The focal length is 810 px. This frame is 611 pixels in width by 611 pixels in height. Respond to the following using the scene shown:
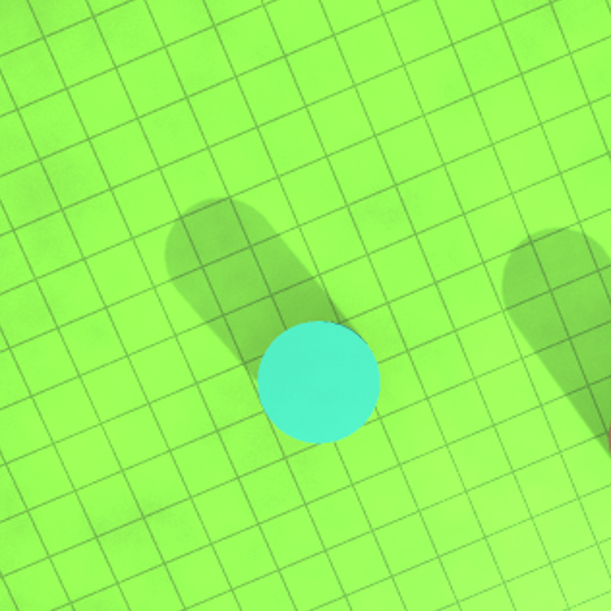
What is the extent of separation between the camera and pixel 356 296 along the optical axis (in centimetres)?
32.5

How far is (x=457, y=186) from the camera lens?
1.061ft

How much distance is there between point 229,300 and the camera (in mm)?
328

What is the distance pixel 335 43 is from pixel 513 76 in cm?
7.1

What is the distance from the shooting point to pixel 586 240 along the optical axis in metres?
0.32

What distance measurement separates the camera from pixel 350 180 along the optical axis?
1.069ft

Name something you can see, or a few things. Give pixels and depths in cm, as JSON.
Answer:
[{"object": "cylinder", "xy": [320, 381], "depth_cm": 28.6}]

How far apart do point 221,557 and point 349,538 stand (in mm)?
53

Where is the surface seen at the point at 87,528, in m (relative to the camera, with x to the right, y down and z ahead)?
(-0.088, 0.091, 0.330)

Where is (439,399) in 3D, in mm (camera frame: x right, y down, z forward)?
(55, 38, 322)

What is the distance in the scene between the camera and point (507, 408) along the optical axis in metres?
0.32

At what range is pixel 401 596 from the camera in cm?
32.1

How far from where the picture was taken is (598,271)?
319 mm
